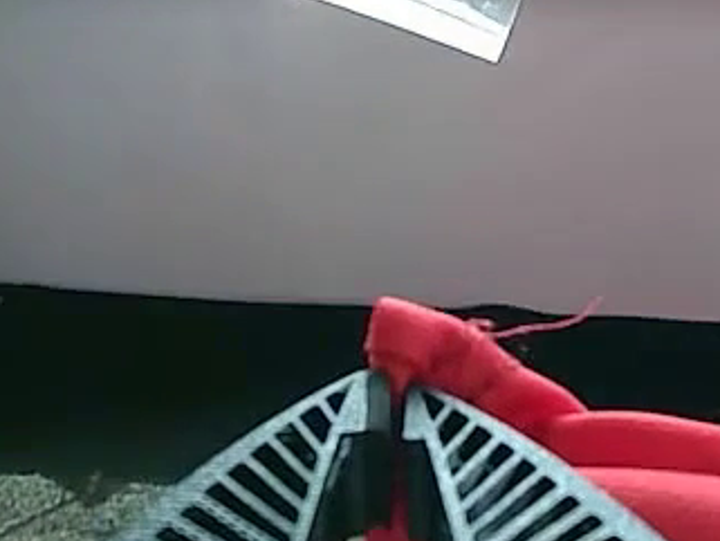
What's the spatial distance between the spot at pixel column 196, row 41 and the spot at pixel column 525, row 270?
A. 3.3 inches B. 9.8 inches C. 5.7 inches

B

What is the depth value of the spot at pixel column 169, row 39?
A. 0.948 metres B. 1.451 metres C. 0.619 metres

C

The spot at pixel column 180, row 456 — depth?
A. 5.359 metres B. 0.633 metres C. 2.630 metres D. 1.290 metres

B

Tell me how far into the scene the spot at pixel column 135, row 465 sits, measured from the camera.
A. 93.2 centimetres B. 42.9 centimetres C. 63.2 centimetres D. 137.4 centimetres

C

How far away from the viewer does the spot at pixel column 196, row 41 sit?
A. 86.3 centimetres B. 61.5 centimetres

B

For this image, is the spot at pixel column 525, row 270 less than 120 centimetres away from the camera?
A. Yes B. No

A

